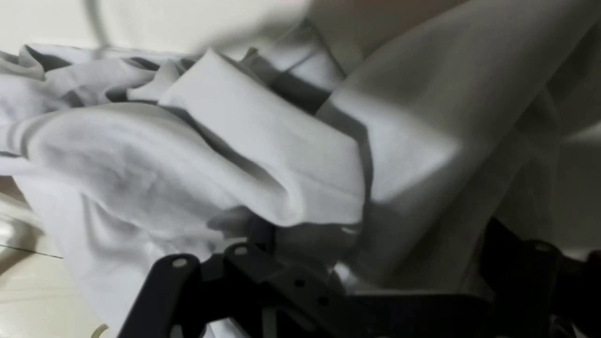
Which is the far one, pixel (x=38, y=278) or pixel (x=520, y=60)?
pixel (x=38, y=278)

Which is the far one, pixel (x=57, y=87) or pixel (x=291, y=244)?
pixel (x=57, y=87)

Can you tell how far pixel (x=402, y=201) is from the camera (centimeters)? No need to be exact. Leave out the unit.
12

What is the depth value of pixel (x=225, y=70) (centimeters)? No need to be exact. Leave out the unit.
13

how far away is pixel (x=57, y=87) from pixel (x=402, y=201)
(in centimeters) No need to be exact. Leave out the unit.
16

